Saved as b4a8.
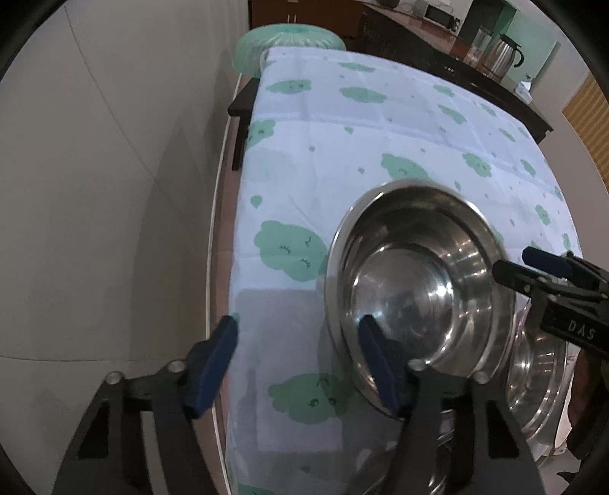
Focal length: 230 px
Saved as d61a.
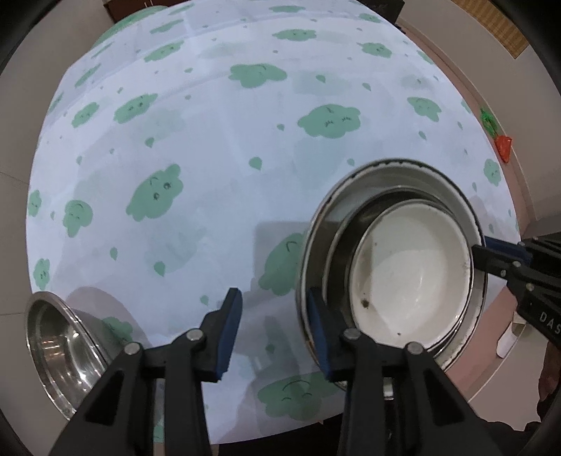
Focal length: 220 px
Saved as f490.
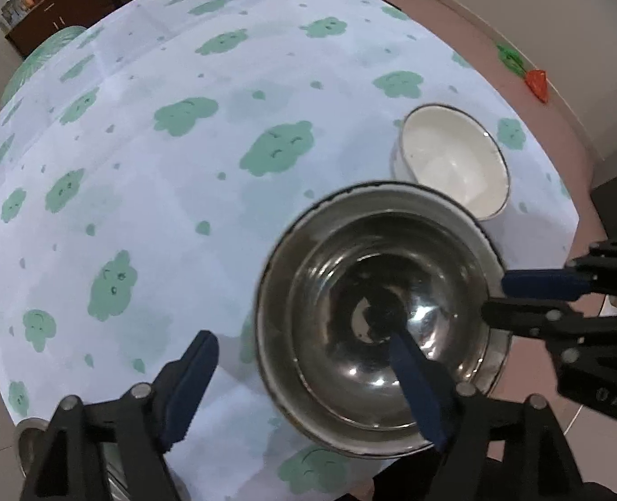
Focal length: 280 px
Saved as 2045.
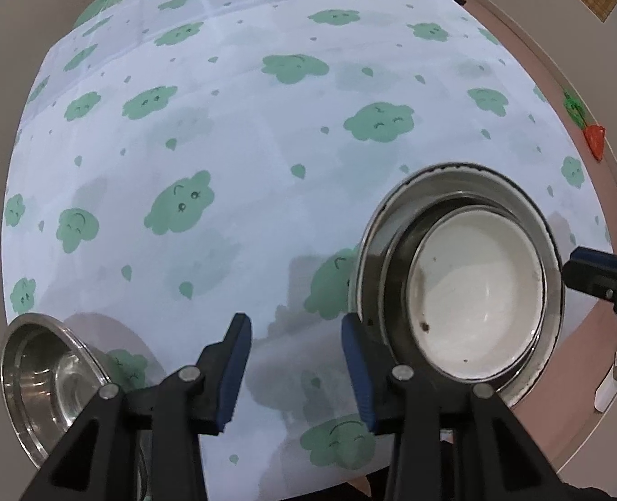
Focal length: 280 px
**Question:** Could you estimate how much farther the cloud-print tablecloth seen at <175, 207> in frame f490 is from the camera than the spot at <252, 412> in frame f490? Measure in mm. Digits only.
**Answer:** 30

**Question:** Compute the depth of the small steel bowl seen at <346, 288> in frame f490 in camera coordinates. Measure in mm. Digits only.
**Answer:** 163

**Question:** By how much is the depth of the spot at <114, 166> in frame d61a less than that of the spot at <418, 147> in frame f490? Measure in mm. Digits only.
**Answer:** 54

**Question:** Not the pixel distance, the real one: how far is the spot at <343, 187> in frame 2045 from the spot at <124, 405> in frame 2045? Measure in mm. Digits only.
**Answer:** 198

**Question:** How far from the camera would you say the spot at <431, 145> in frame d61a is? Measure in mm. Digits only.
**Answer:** 190

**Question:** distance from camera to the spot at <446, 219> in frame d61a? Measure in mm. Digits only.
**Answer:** 122

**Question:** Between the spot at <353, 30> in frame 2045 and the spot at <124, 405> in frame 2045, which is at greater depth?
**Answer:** spot at <353, 30> in frame 2045

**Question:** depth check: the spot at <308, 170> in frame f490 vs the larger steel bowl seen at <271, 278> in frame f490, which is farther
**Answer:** spot at <308, 170> in frame f490

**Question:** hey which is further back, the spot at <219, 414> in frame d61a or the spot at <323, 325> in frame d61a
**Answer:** spot at <219, 414> in frame d61a

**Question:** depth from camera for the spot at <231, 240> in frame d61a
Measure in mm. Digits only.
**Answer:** 175

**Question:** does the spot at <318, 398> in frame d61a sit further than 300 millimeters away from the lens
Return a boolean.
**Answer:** false

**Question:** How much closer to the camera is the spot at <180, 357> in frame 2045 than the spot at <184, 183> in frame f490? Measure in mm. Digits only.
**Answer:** 29

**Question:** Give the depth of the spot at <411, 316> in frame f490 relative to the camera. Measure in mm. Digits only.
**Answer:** 167

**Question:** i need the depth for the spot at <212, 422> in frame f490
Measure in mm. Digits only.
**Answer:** 174

